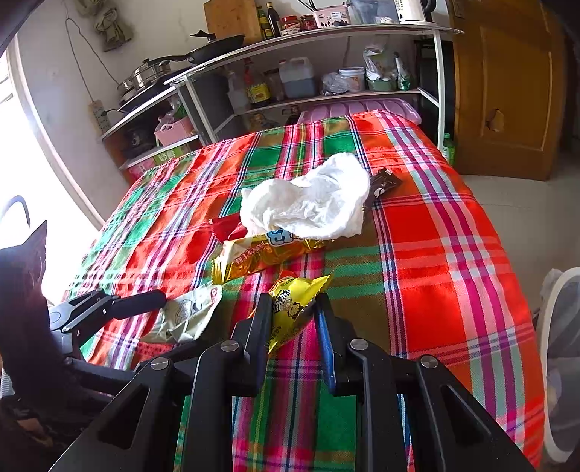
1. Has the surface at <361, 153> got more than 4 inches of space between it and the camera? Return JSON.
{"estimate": true}
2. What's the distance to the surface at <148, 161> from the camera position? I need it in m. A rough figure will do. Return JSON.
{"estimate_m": 1.12}
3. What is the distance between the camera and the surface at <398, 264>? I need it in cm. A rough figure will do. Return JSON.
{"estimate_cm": 15}
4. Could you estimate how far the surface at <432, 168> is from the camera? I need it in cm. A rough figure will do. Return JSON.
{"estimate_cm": 21}
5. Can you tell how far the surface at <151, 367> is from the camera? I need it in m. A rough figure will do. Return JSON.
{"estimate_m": 0.06}
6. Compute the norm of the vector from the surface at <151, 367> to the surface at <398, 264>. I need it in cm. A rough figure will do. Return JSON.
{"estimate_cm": 16}
